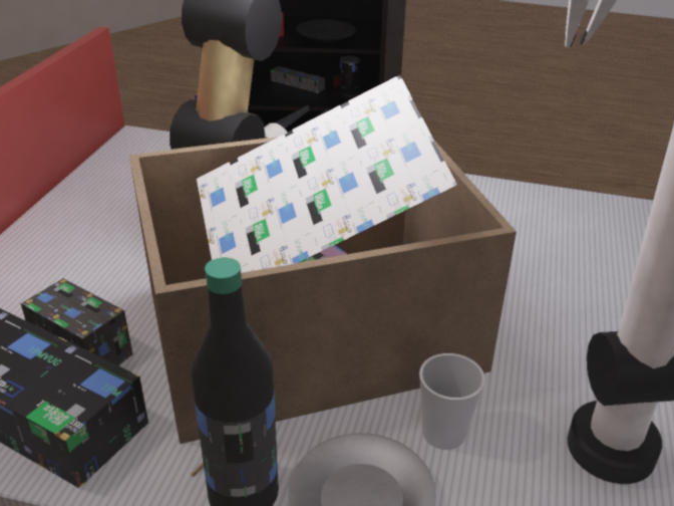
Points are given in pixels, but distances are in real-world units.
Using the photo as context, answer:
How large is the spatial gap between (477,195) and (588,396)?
0.293 m

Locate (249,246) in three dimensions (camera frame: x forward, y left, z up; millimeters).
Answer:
(886, 103, 8)

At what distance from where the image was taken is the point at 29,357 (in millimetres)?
870

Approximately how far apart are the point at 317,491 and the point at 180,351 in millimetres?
211

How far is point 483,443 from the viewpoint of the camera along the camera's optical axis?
871 mm

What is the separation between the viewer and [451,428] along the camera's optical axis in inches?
32.86

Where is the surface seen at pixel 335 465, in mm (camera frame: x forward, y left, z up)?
(836, 2, -237)

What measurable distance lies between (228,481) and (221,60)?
57.0 cm

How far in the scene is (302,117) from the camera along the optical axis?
9.311ft

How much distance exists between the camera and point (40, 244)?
3.905 ft

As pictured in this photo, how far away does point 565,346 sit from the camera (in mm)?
1009

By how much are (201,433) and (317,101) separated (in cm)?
191.2

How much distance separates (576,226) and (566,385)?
39.1 centimetres

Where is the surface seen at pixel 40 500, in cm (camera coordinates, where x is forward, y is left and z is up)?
(80.6, 31.3, -26.1)

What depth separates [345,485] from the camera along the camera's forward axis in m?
0.817

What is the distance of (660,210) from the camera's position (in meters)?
0.673

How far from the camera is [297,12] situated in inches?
102.69

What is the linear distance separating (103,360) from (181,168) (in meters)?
0.274
